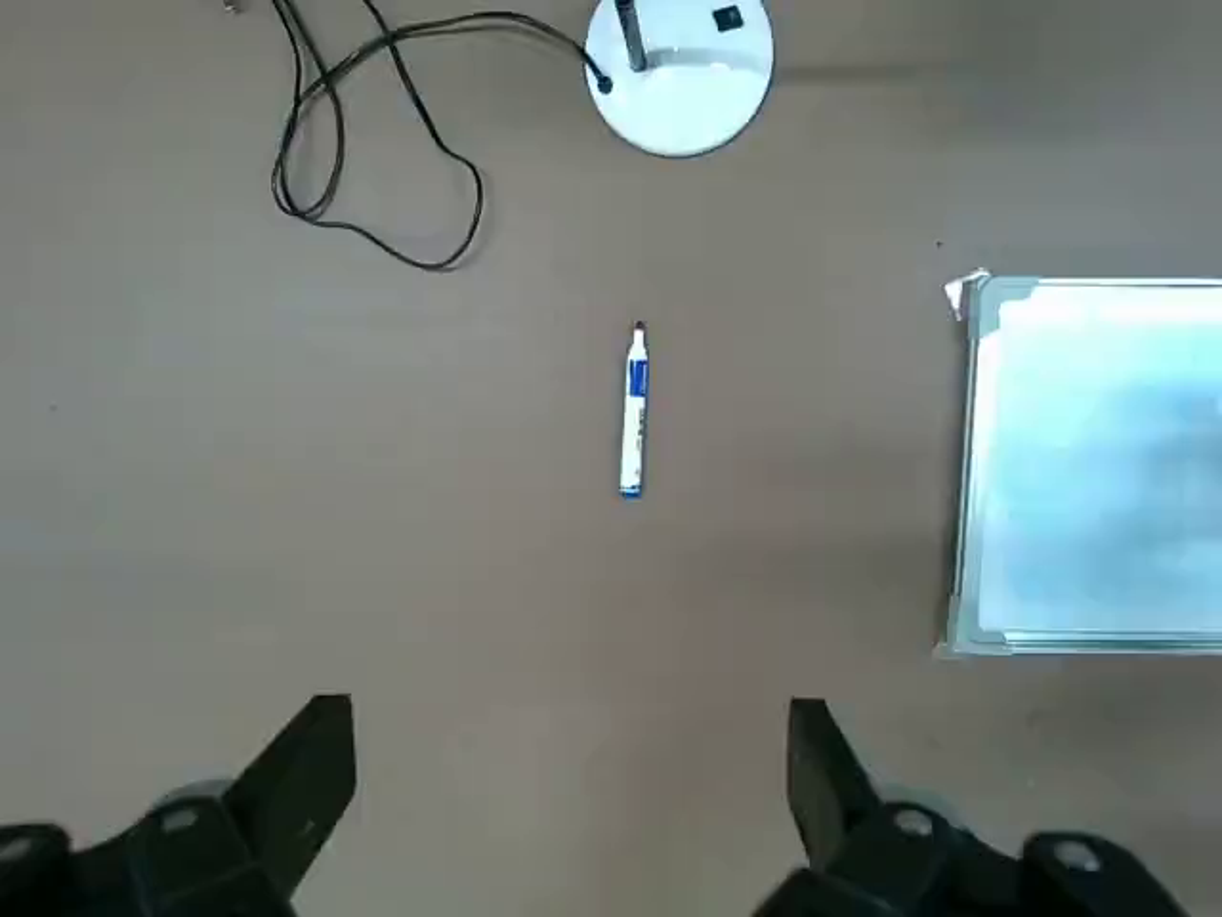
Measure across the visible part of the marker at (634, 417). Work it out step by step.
Actual size ≈ 13.6 cm
Edges: (630, 497), (639, 324)
Size in pixels = √((639 - 630)² + (497 - 324)²) = 173 px
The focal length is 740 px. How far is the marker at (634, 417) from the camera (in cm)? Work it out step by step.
Depth = focal length · actual size / size in pixels = 740 · 13.6 / 173 = 58.2 cm
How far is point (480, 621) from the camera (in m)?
0.612
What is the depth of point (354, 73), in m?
0.561
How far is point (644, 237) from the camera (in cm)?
57.1
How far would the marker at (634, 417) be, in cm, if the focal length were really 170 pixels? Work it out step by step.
Depth = focal length · actual size / size in pixels = 170 · 13.6 / 173 = 13.4 cm
